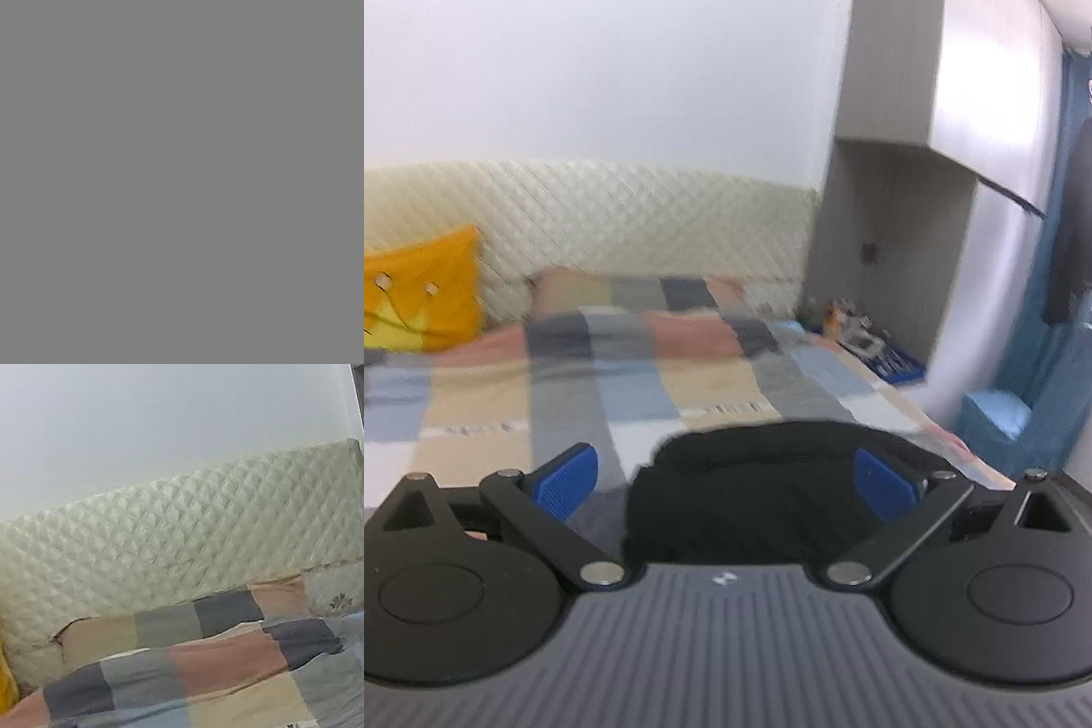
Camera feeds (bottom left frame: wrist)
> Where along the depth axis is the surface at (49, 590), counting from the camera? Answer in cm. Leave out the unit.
138.9
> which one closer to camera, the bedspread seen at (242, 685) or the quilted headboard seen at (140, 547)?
bedspread
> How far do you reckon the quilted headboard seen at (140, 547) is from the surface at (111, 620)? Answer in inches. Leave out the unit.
8.4
